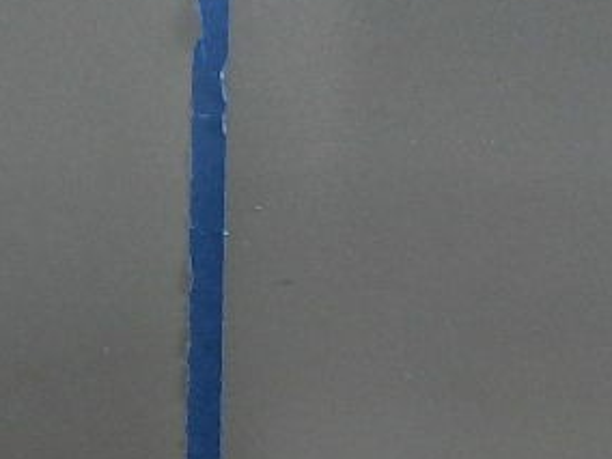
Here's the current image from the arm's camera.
**Question:** If I'm looking through this camera, how far away is pixel column 554, row 126? Tell me briefly.
**Answer:** From the viewpoint of this photo, pixel column 554, row 126 is 27.4 centimetres away.

**Question:** What distance is there between pixel column 559, row 190 and pixel column 518, row 382? Tell me briefly.
**Answer:** Going straight from pixel column 559, row 190 to pixel column 518, row 382 covers 5.5 centimetres.

**Question:** How far back from the lens is pixel column 464, row 220? Tell me briefly.
**Answer:** In camera coordinates, pixel column 464, row 220 has a depth of 27.7 centimetres.

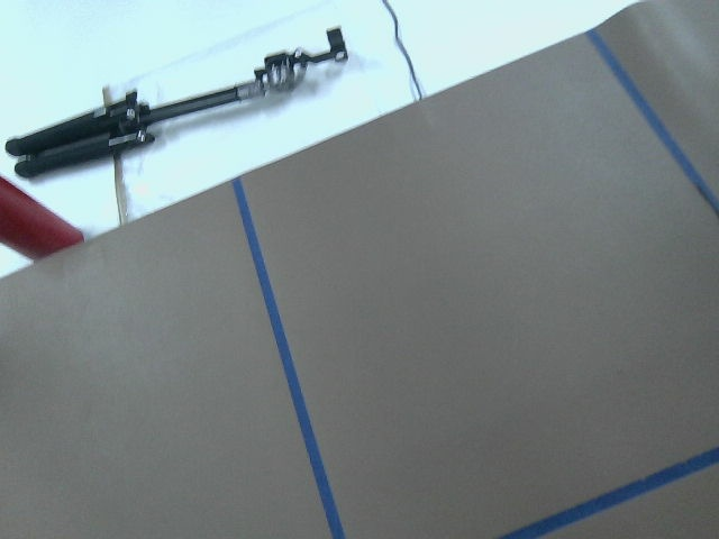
**Question:** If I'm looking through this camera, how far away is pixel column 533, row 140? Tell me briefly.
**Answer:** From the viewpoint of this photo, pixel column 533, row 140 is 51.5 centimetres away.

**Question:** What distance is there between pixel column 666, row 453 and pixel column 364, row 282? Tell me briefly.
**Answer:** Going straight from pixel column 666, row 453 to pixel column 364, row 282 covers 28.0 centimetres.

**Question:** How far back from the lens is pixel column 391, row 167? Tell me briefly.
**Answer:** In camera coordinates, pixel column 391, row 167 has a depth of 53.2 centimetres.

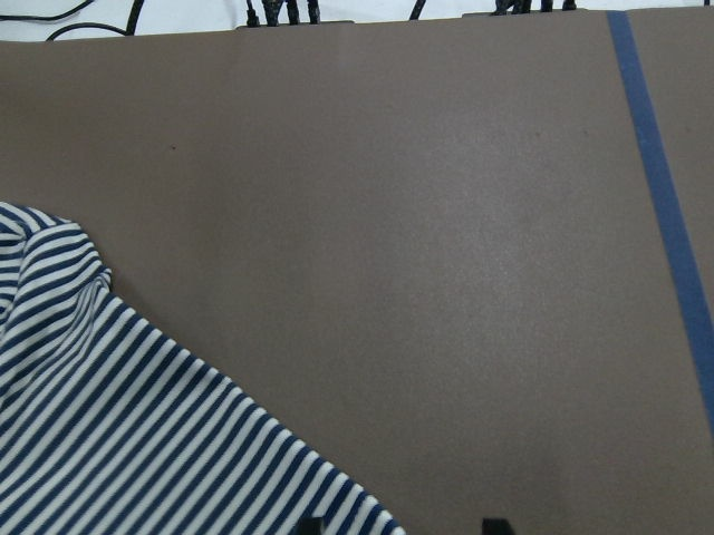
**Question:** If I'm looking through this camera, how far away is pixel column 444, row 453? Tell me briefly.
**Answer:** From the viewpoint of this photo, pixel column 444, row 453 is 17.7 centimetres away.

**Question:** What distance is there between pixel column 444, row 453 and pixel column 370, row 343? Tell me briefly.
**Answer:** Going straight from pixel column 444, row 453 to pixel column 370, row 343 covers 4.7 centimetres.

**Question:** How far back from the lens is pixel column 370, row 343? Tell me briefly.
**Answer:** In camera coordinates, pixel column 370, row 343 has a depth of 19.6 centimetres.

